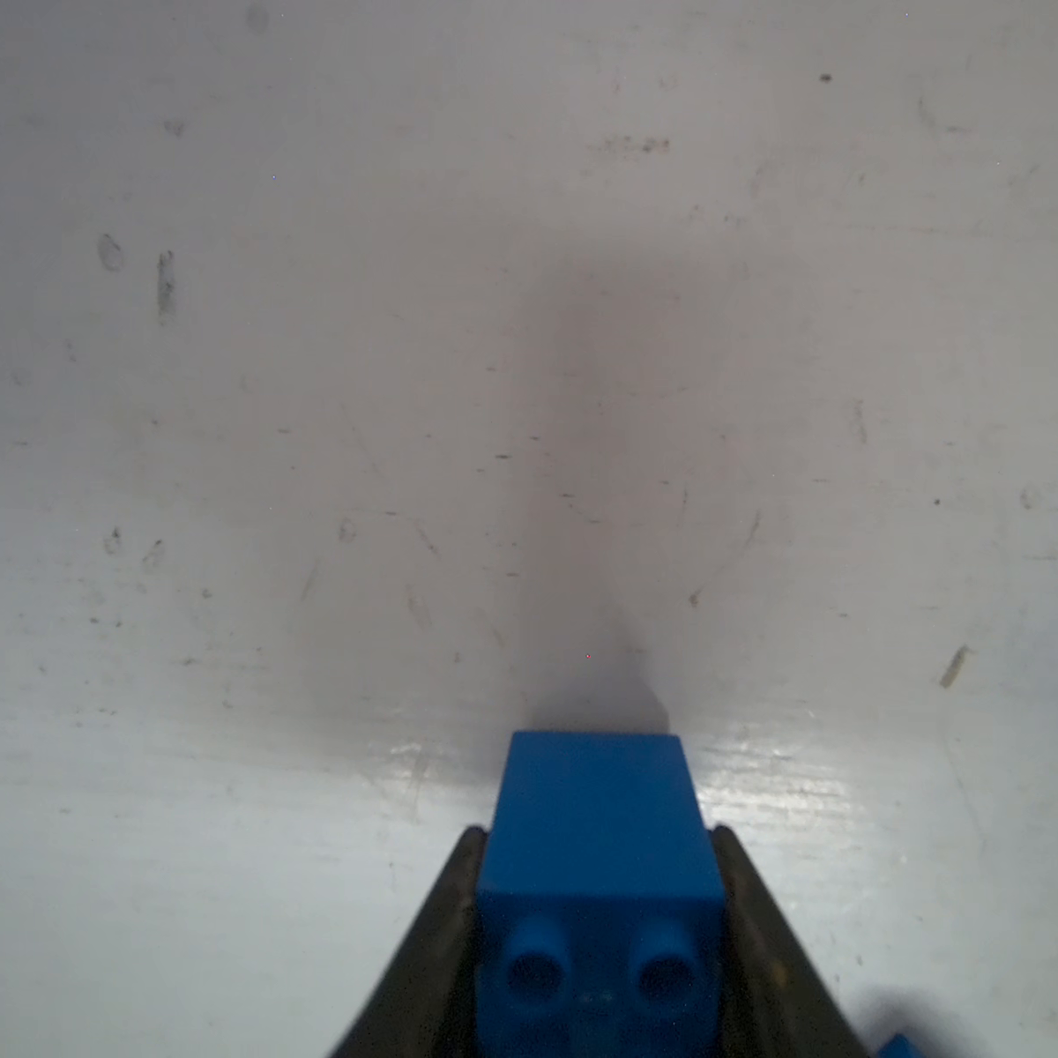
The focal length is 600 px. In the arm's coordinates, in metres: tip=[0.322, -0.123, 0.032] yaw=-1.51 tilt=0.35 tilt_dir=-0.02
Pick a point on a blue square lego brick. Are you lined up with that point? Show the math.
Blue square lego brick: at (600, 897)
Going straight down, the gripper lands at: (594, 853)
Offset right in the image ≈ 0.001 m
Offset up in the image ≈ 0.010 m, ignoring height (the point only appears below the landing spot because of the viewpoint)
Image right, in the arm's axes = (cos(yaw), sin(yaw)) = (cos(-1.51), sin(-1.51)) = (0.061, -0.998)
Image up, in the arm's axes = (-sin(yaw), cos(yaw)) = (0.998, 0.061)
Move = offset right * image right + offset up * image up = 0.001 * (0.061, -0.998) + 0.010 * (0.998, 0.061) = (0.010, 0.000) m
Goal = tip + move = (0.322, -0.123) + (0.010, 0.000) = (0.332, -0.123) m
Length of the move = sqrt(0.010^2 + 0.000^2) = 0.010 m
Lined up (within 0.02 m)? 0.010 < 0.02, so yes
